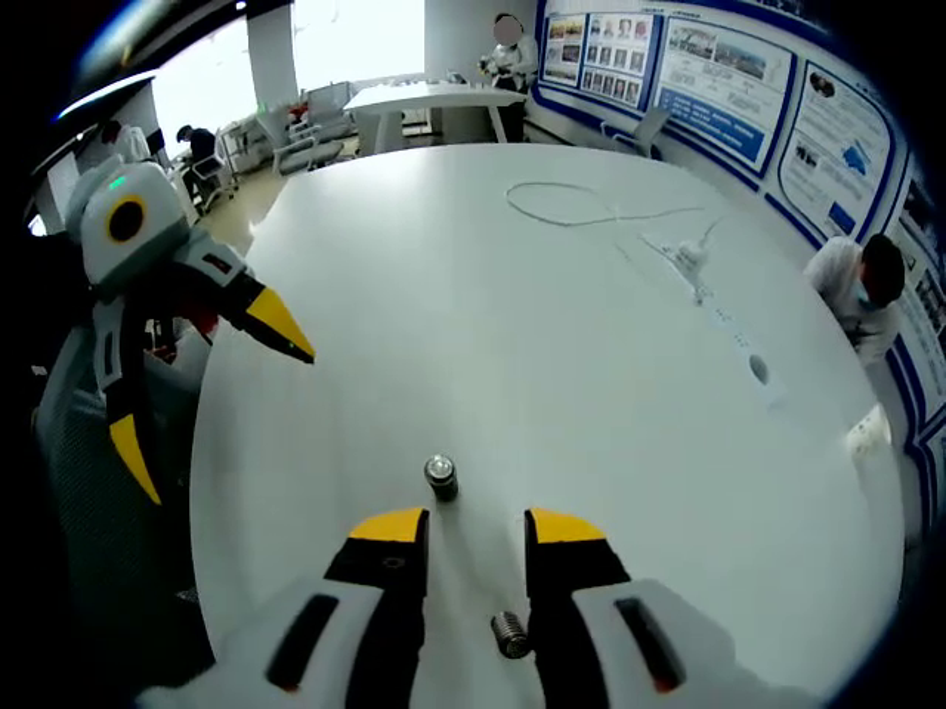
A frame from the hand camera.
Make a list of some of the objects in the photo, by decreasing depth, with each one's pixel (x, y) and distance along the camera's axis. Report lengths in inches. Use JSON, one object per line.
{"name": "office chair", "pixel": [642, 139], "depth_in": 66.7}
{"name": "office chair", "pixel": [308, 151], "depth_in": 64.5}
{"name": "white desk", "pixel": [494, 334], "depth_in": 10.5}
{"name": "small metal cylinder", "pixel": [439, 471], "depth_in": 5.6}

